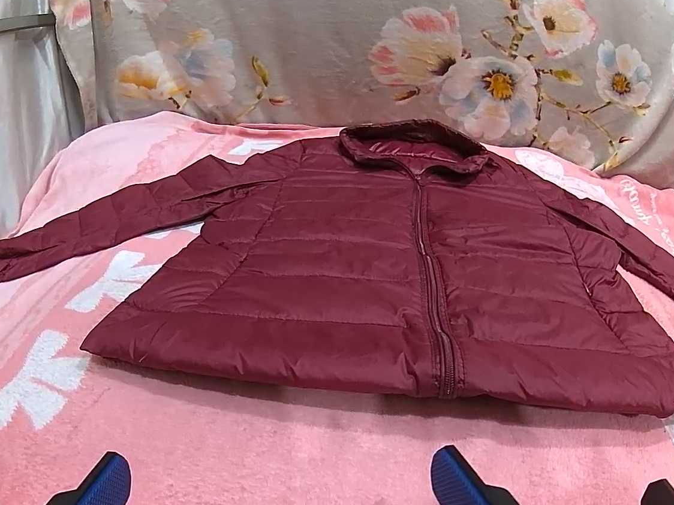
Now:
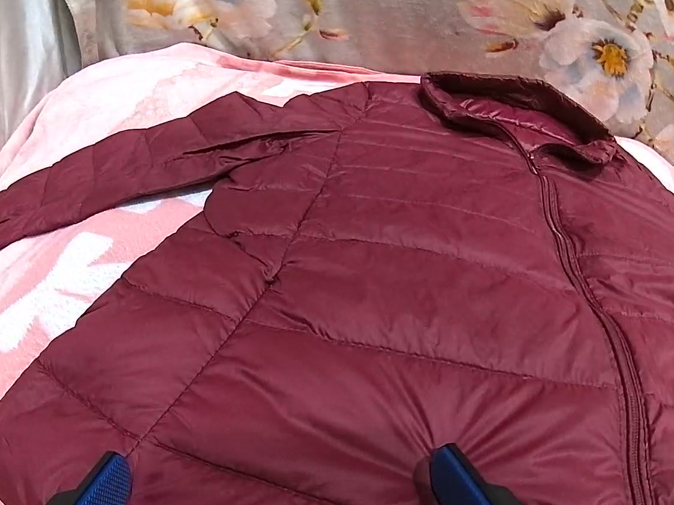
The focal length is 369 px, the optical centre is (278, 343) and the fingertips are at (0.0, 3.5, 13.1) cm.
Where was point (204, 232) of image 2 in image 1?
[204, 244]
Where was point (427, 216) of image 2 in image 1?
[325, 223]
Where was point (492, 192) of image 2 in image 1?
[373, 205]
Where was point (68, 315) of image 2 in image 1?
[128, 290]
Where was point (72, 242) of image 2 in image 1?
[115, 256]
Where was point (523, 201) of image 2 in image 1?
[393, 207]
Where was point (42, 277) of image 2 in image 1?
[100, 275]
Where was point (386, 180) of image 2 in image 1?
[306, 207]
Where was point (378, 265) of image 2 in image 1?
[294, 249]
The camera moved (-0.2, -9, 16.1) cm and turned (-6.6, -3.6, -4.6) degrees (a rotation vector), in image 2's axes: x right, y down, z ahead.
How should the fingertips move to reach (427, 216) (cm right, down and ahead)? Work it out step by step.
In image 1: (325, 223)
Lens distortion: too large to triangulate
Depth ≈ 20.0 cm
Right of the camera ≈ 9.0 cm
Down from the camera ≈ -7.6 cm
From the fingertips = (right, down, depth) − fingertips = (9.0, -7.6, 20.0) − (0.0, 3.5, 13.1) = (9.0, -11.1, 6.9) cm
Between the fingers? no
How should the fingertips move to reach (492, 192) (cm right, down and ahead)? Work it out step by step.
In image 1: (373, 205)
Lens distortion: too large to triangulate
Depth ≈ 21.9 cm
Right of the camera ≈ 15.5 cm
Down from the camera ≈ -11.0 cm
From the fingertips = (right, down, depth) − fingertips = (15.5, -11.0, 21.9) − (0.0, 3.5, 13.1) = (15.5, -14.5, 8.8) cm
Between the fingers? no
